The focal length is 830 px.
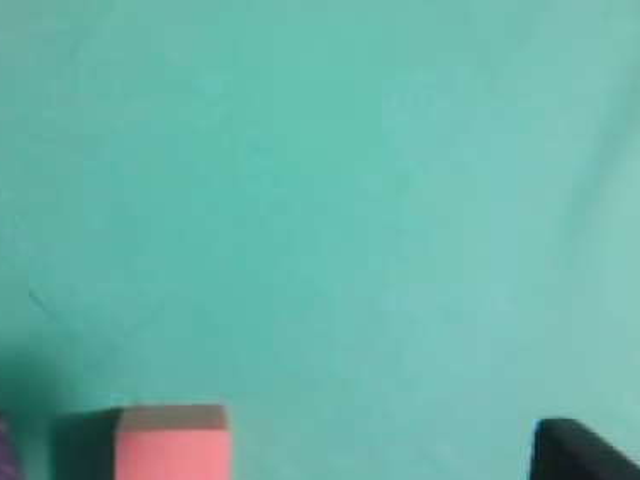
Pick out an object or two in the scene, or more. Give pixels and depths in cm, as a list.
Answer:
- cube (174, 475): 21.8 cm

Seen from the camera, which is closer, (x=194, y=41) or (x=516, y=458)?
(x=516, y=458)

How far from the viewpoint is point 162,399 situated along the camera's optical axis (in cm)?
24.1

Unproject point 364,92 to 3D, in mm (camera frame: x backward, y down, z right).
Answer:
(-245, -43, 13)

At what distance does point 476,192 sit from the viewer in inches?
9.97

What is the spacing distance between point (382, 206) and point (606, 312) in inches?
3.08

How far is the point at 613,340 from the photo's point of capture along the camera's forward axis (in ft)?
0.866

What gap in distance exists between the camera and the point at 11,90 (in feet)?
0.753

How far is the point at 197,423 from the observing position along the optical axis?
22.5 cm

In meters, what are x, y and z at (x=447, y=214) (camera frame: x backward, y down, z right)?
(-0.252, -0.008, 0.038)

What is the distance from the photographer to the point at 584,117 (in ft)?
0.850

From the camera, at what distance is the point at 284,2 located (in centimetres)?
23.8

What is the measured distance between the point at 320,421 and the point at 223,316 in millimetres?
43

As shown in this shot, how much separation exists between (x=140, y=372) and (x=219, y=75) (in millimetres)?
89

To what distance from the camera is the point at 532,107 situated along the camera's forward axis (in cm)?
25.6

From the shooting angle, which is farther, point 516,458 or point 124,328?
point 124,328

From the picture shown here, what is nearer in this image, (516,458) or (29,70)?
(516,458)

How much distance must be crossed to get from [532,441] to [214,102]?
15.6 cm
